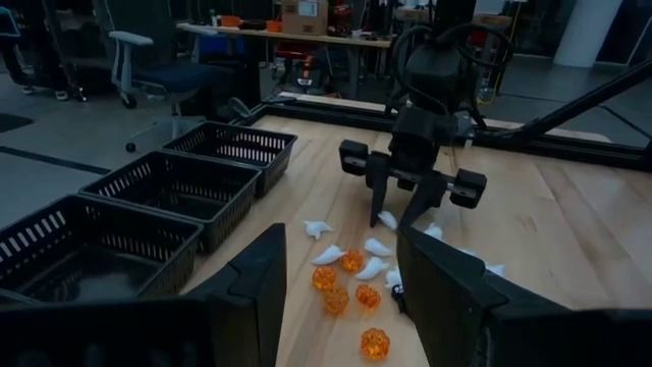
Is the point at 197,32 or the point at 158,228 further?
the point at 197,32

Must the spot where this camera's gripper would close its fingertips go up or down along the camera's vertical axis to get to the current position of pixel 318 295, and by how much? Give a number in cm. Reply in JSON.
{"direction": "down", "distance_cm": 7.8}

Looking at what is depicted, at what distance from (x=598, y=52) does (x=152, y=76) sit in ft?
17.31

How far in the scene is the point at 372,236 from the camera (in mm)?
371

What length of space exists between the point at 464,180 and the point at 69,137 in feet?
10.08

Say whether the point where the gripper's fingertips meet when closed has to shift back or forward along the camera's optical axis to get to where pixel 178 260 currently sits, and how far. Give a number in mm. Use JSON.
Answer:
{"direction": "forward", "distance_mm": 158}

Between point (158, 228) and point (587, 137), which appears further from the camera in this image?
point (587, 137)

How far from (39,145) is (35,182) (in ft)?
2.09

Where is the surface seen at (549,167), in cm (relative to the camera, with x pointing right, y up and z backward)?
(37.0, 3.1, -54.7)

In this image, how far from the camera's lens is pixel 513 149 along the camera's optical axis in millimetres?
591

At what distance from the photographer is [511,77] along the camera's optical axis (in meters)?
4.10

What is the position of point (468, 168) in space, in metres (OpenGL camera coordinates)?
(0.224, 0.029, -0.528)

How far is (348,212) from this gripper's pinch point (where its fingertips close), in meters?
0.30

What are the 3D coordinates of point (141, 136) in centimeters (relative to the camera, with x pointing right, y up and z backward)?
(-145.0, 39.0, -253.7)

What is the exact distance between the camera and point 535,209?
0.43m

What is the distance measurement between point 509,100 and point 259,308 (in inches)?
150.46

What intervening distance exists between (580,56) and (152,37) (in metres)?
5.03

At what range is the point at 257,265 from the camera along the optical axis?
74 mm

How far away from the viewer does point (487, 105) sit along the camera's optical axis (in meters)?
3.12

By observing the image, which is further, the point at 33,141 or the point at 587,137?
the point at 33,141

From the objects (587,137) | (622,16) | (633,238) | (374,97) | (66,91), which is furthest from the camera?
(622,16)

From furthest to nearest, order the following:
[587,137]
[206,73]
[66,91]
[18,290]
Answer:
[66,91] → [206,73] → [587,137] → [18,290]

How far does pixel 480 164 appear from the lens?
54.2cm

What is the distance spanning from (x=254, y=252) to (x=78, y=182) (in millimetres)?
2389

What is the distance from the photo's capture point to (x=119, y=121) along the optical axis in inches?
112.13

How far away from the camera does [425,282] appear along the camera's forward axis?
86 millimetres

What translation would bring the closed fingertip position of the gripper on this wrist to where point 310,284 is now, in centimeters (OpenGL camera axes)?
(-2.7, -7.2, -19.5)
